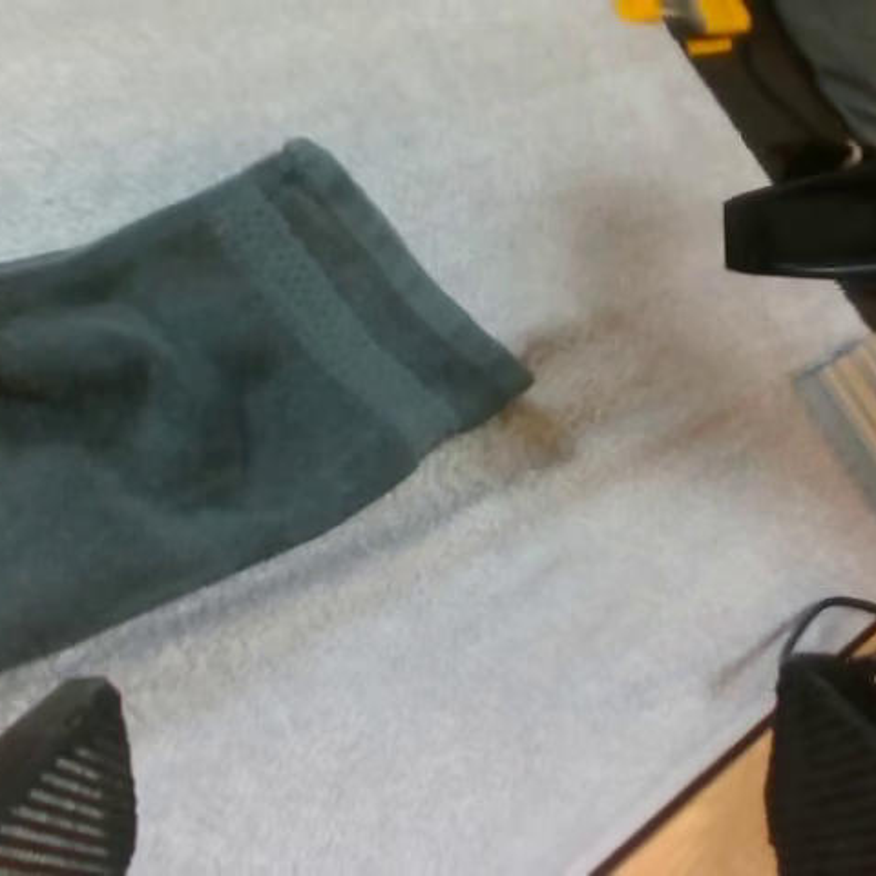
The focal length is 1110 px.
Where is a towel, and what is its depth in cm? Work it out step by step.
Pixel: (55, 442)
Opposite edges: (85, 246), (208, 582)
Apparent size = sqrt((208 - 85)^2 + (582 - 246)^2) = 358 px
Actual size: about 14.0 cm
Distance from the camera = focal length * actual size / apparent size = 1110 * 14.0 / 358 = 43.4 cm
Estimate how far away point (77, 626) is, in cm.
37.6
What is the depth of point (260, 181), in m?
0.49
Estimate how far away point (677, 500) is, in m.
0.53
